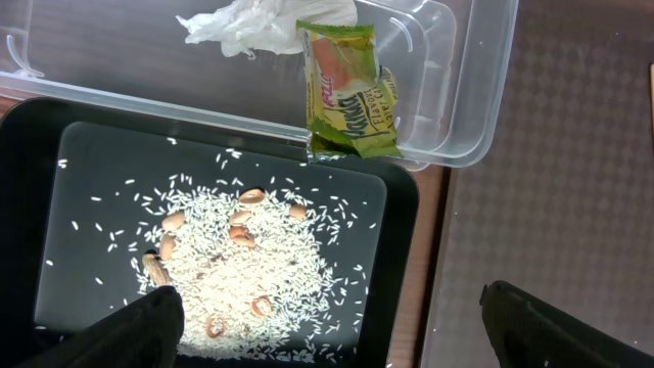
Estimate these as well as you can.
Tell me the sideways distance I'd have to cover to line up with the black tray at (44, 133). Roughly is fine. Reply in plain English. Around 0.19 meters to the left.
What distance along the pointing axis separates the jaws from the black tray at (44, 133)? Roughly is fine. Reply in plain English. Approx. 0.14 meters.
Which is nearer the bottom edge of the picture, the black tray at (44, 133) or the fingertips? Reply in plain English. The fingertips are nearer the bottom of the picture than the black tray at (44, 133).
